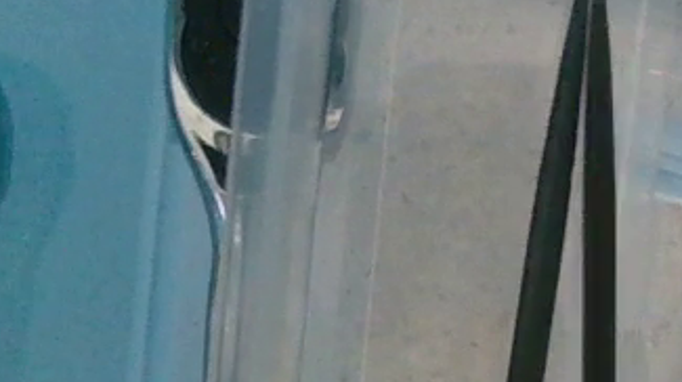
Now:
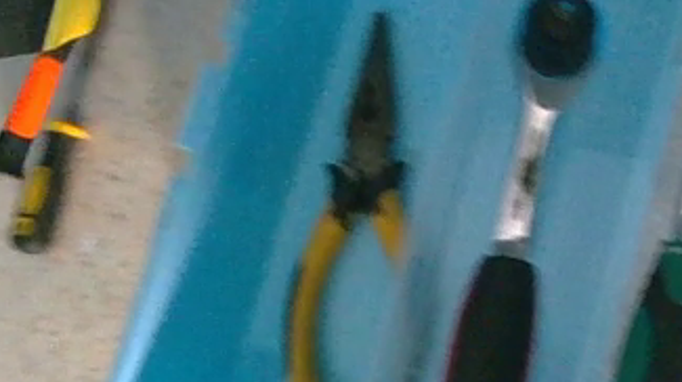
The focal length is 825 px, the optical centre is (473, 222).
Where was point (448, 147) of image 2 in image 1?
out of view
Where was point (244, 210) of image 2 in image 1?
out of view
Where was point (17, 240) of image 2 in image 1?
out of view
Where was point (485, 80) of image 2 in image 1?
out of view
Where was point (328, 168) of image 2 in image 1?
out of view
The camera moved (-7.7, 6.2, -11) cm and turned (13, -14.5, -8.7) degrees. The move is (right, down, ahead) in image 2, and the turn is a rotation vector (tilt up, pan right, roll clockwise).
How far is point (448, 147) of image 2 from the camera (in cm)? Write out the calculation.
In image 1: out of view, so can't triangulate
Depth ≈ 33.4 cm
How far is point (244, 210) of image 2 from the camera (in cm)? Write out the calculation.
In image 1: out of view, so can't triangulate
Depth ≈ 31.3 cm
